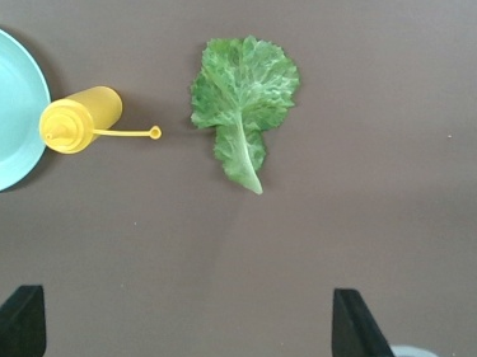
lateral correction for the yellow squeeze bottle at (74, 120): 5 inches left
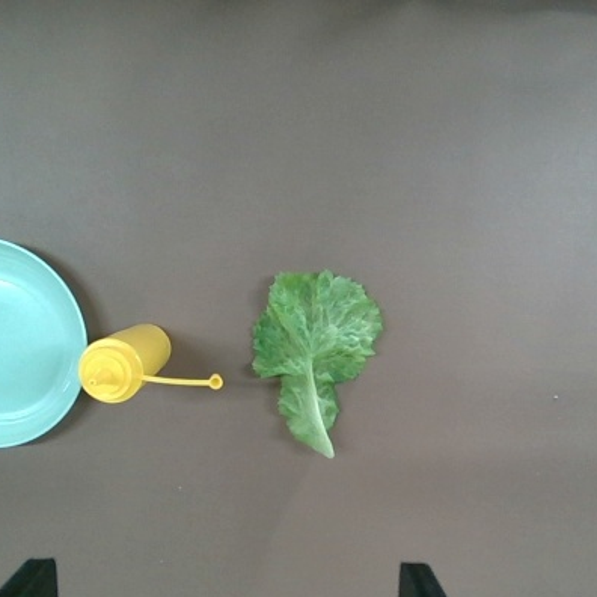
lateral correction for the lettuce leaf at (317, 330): 2 inches right
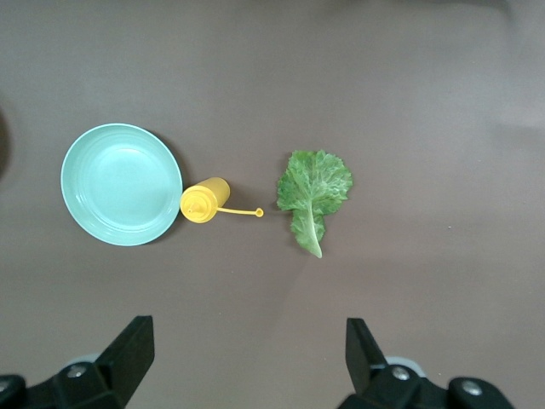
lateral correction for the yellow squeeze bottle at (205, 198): 3 inches left
